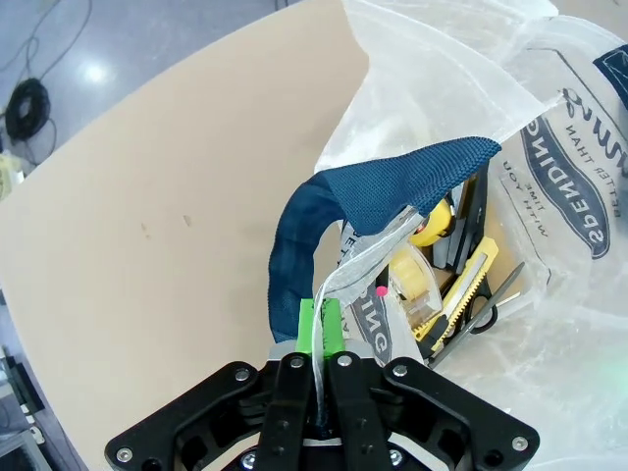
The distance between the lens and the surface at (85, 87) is 1350mm.
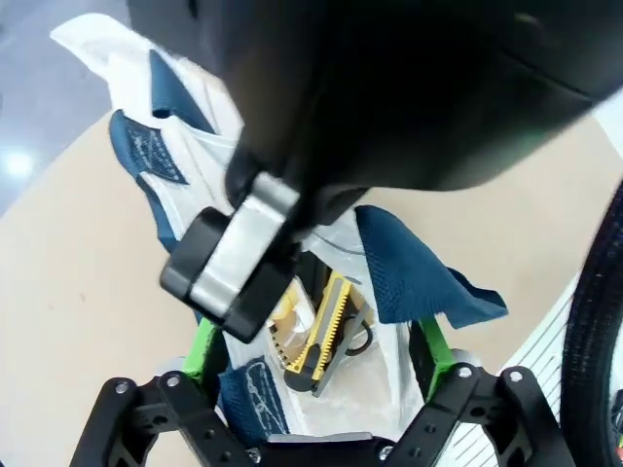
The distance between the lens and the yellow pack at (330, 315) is 367mm.
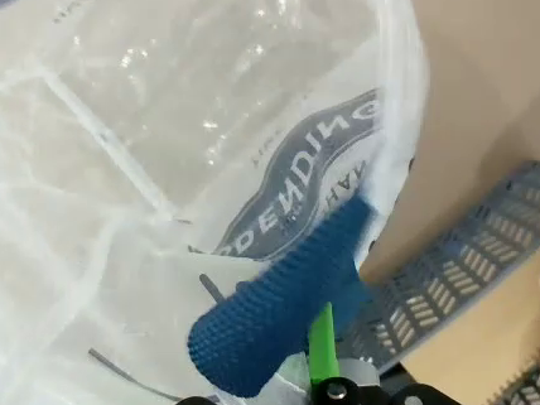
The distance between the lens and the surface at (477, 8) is 343mm.
